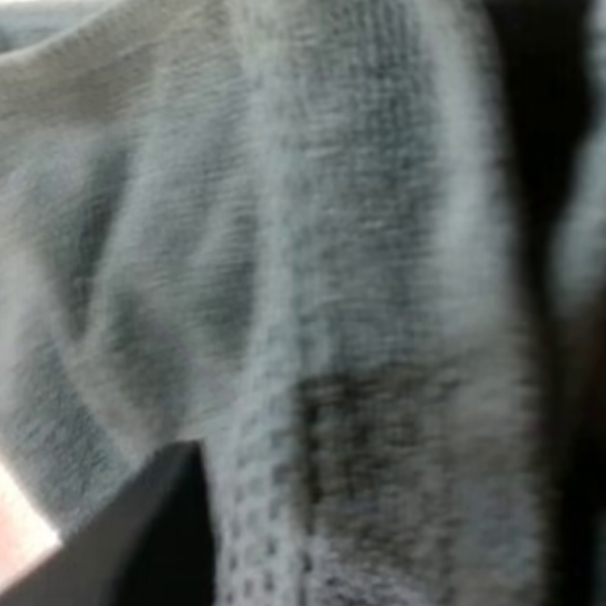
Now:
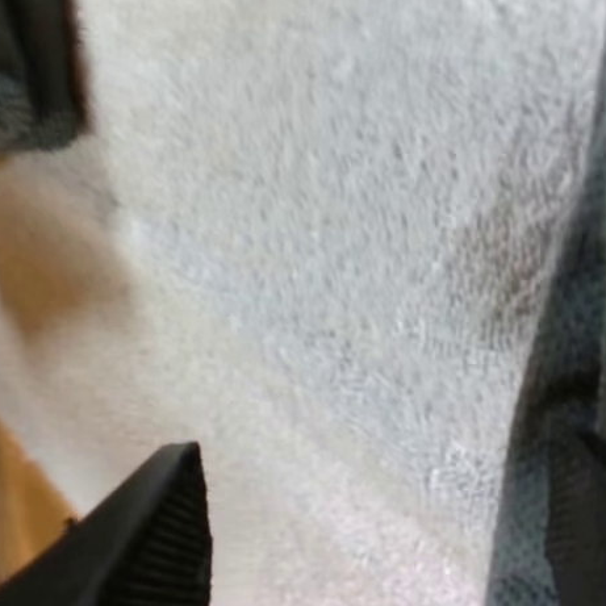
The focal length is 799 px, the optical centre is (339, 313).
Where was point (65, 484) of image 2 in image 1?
out of view
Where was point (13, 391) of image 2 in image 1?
out of view
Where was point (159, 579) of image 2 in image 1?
on the gripper
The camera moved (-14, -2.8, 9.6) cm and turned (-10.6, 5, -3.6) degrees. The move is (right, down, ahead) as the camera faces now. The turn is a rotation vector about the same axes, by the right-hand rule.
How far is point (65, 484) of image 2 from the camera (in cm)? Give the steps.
Same point in image 1: out of view, so can't triangulate
Depth ≈ 41.6 cm
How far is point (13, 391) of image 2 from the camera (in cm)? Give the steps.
Same point in image 1: out of view, so can't triangulate
Depth ≈ 43.3 cm
